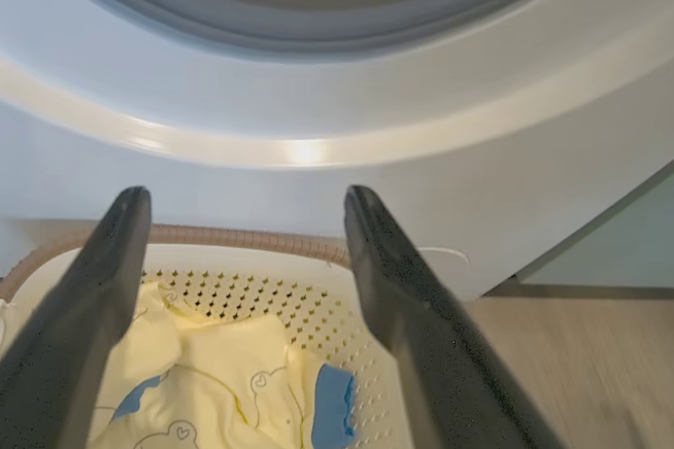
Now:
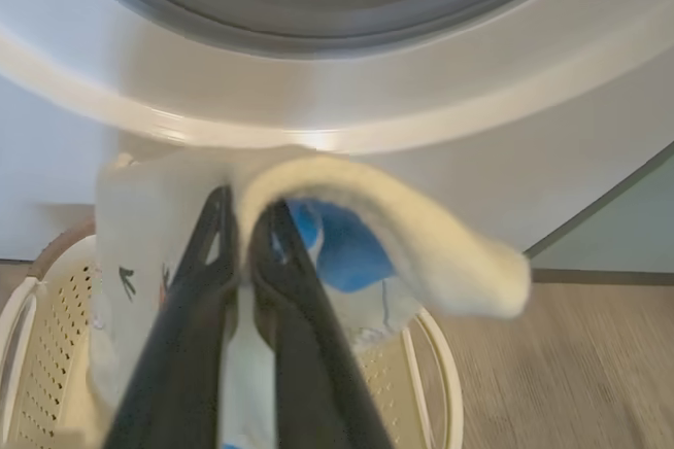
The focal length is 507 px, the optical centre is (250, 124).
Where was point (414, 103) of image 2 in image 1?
[410, 112]
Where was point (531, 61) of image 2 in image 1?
[533, 67]
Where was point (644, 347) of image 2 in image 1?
[644, 364]
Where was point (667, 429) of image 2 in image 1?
out of view
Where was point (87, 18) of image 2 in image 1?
[55, 18]
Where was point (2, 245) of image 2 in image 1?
out of view
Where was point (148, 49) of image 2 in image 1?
[124, 53]
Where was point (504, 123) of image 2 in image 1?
[505, 133]
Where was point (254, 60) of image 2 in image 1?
[238, 65]
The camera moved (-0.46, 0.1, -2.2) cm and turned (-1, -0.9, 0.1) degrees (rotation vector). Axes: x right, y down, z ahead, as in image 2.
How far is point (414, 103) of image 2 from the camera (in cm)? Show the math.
Match in image 1: (410, 112)
Lens distortion: small
With the camera's turn undone = (410, 112) rotated by (1, 0.9, -0.1) degrees = (419, 103)
Shift in x = 419 - 414 = 5 px, too small to triangulate
Depth by eye ≈ 33.5 cm
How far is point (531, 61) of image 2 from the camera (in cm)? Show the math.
Match in image 1: (533, 67)
Lens distortion: small
With the camera's turn undone = (533, 67) rotated by (1, 0.9, -0.1) degrees = (544, 57)
Shift in x = 544 - 531 = 13 px
Pixels from centre = 544 - 250 = 294 px
Depth = (focal length × move right - pixels from centre × move ahead) / shift = (507 × (-0.46) - 294 × (-2.2)) / 13 = (-233.22 - (-646.8)) / 13 = 413.58 / 13 = 31.8 cm
